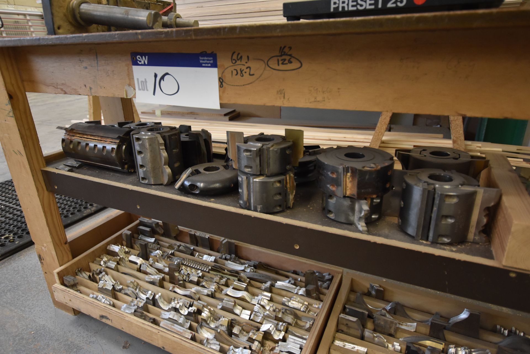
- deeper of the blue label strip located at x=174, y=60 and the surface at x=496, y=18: the blue label strip located at x=174, y=60
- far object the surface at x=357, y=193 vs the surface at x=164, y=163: the surface at x=164, y=163
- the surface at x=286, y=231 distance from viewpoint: 957mm
